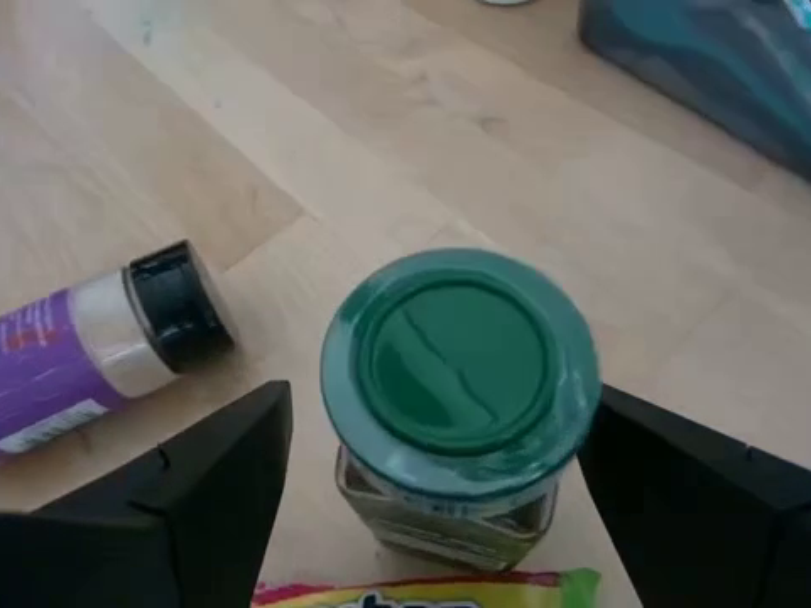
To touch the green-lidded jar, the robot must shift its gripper 2 mm to the right, 16 mm up and 28 mm back.
